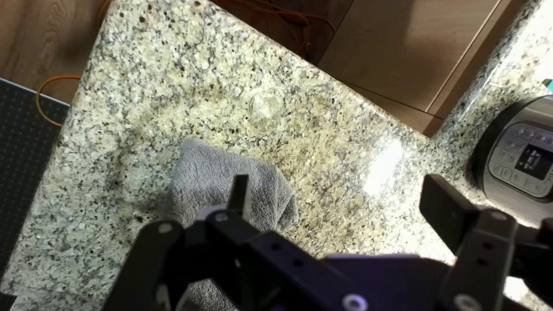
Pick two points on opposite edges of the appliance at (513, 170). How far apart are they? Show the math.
Physical size ~ 19.5 cm
Edge pixels: (513, 104), (513, 211)
Size in the image = 211 - 104 = 107 px
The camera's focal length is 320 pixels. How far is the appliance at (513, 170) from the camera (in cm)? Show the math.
Distance = focal length * physical size / size in the image = 320 * 19.5 / 107 = 58.3 cm
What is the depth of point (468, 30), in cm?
65.3
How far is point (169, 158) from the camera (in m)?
0.45
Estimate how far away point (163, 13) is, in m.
0.38
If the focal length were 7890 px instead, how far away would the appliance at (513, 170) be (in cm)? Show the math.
Distance = focal length * physical size / size in the image = 7890 * 19.5 / 107 = 1437.9 cm
